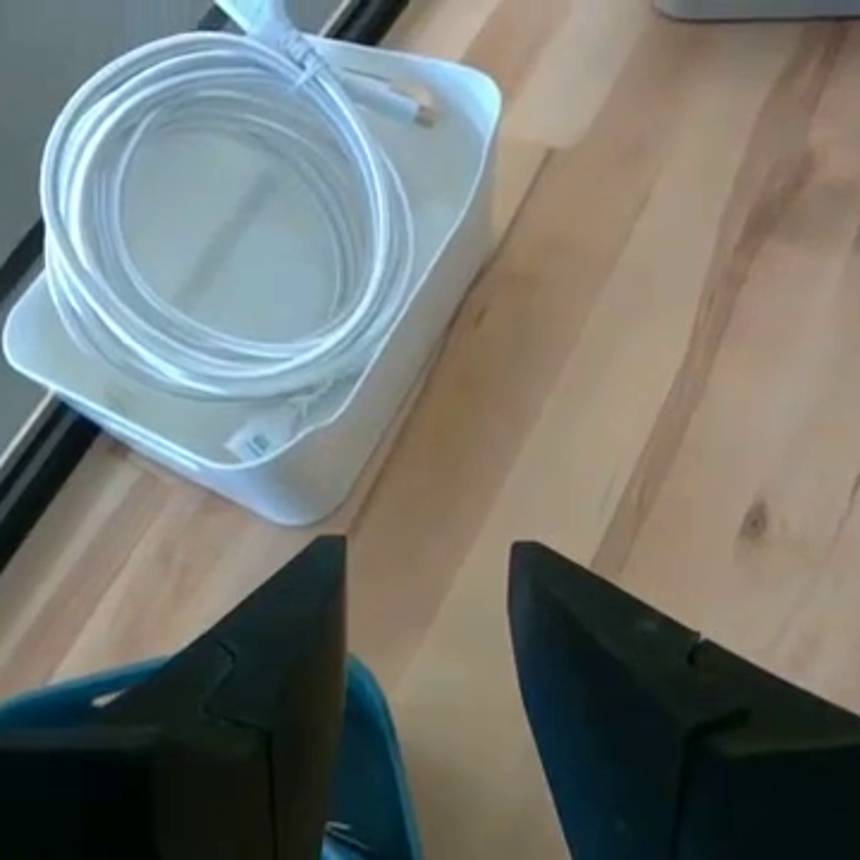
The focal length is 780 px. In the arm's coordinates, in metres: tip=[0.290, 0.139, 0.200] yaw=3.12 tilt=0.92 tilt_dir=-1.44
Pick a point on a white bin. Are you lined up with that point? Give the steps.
White bin: at (438, 177)
Going straight down, the gripper lands at: (499, 786)
Offset right in the picture ≈ -0.001 m
Offset up in the picture ≈ 0.231 m
Picture right, in the arm's axes = (cos(yaw), sin(yaw)) = (cos(3.12), sin(3.12)) = (-1.000, 0.022)
Picture up, in the arm's axes = (-sin(yaw), cos(yaw)) = (-0.022, -1.000)
Move = offset right × picture right + offset up × picture up = -0.001 × (-1.000, 0.022) + 0.231 × (-0.022, -1.000) = (-0.004, -0.231) m
Target = tip + move = (0.290, 0.139) + (-0.004, -0.231) = (0.286, -0.092) m
Distance to move = √((-0.004)² + (-0.231)²) = 0.231 m
Lined up (within 0.02 m)? 0.231 ≥ 0.02, so no
